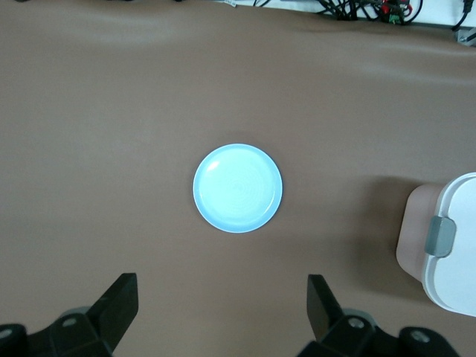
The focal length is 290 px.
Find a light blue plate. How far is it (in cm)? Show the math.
Position in the image: (236, 181)
Endpoints: (193, 188), (282, 188)
Size in the image = 282 − 193 = 89 px
True size ≈ 18.5 cm
Distance from the camera = focal length × true size ÷ size in the image = 290 × 18.5 ÷ 89 = 60.3 cm
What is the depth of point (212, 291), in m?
0.624
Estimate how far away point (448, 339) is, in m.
0.633
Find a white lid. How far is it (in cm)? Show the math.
Position in the image: (448, 277)
Endpoints: (449, 183), (449, 309)
Size in the image = 309 − 183 = 126 px
True size ≈ 21.1 cm
Distance from the camera = focal length × true size ÷ size in the image = 290 × 21.1 ÷ 126 = 48.6 cm
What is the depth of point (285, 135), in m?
0.618
